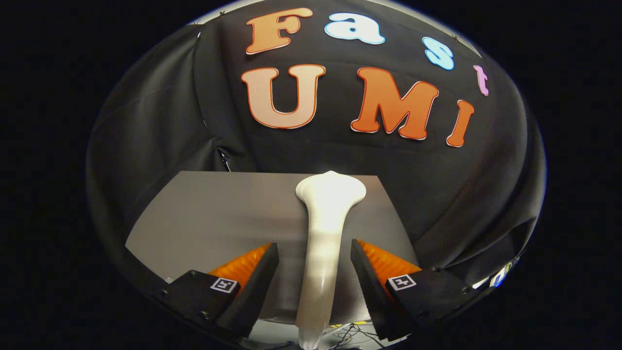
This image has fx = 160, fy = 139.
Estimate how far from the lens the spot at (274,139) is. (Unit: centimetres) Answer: 69.4 centimetres.
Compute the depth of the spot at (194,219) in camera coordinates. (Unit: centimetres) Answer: 22.4 centimetres.
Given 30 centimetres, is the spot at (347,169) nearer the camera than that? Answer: No.
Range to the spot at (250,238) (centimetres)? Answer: 20.9 centimetres.
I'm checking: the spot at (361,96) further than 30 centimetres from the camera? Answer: Yes.
